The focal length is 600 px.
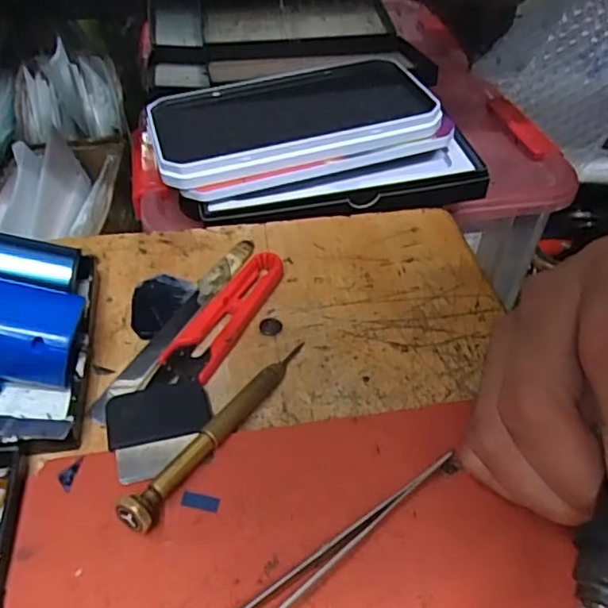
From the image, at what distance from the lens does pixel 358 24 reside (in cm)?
52.2

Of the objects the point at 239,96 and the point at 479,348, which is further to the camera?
the point at 239,96

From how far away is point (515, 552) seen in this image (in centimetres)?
20.7

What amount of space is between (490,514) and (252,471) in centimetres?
8.8

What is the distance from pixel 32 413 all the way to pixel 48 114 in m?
0.417

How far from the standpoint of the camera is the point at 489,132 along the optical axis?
48.3cm

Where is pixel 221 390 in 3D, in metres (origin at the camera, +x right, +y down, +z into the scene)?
(-0.036, 0.038, 0.259)

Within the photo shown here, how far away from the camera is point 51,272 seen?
0.272m

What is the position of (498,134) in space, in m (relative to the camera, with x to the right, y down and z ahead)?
(0.156, -0.136, 0.481)

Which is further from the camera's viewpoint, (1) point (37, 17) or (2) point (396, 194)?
(1) point (37, 17)

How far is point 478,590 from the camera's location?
0.199 m

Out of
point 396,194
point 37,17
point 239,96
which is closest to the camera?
point 396,194

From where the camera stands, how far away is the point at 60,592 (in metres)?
0.194

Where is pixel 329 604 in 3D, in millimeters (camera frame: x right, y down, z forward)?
(8, 97, 194)

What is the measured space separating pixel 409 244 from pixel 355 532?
176 millimetres

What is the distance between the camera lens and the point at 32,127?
582mm

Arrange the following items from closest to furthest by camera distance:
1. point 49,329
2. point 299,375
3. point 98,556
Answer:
point 98,556 → point 49,329 → point 299,375

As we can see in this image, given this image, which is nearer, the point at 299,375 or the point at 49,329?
the point at 49,329

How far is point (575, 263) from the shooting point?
202 mm

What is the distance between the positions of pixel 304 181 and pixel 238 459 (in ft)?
0.610

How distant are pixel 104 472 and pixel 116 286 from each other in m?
0.107

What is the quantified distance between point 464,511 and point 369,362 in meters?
0.080

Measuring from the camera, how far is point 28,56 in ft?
2.126
